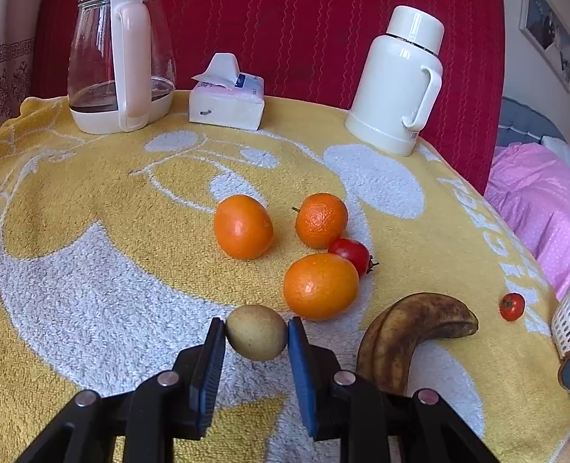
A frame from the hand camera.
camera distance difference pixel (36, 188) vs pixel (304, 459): 7 centimeters.
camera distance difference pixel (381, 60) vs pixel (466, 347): 18 centimeters.
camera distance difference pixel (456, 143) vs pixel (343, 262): 74 centimeters.
